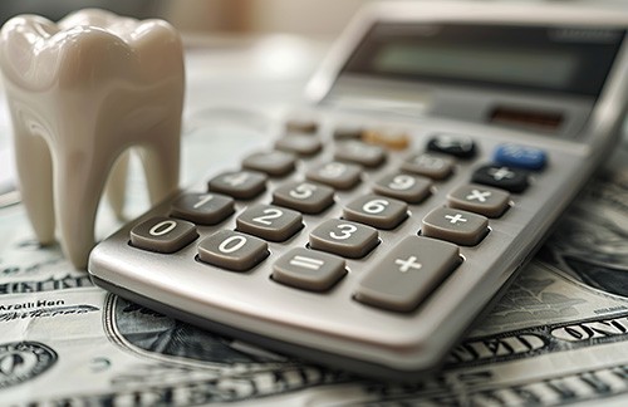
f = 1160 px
Okay, and how long is the blue button seen at (520, 156)?
=> about 12 millimetres
Of the calculator button seen at (407, 274) and the blue button seen at (520, 156), which sits deeper in the scene?
=> the blue button
How far should the jaws open to grab the calculator button seen at (407, 274)?
=> about 11 millimetres
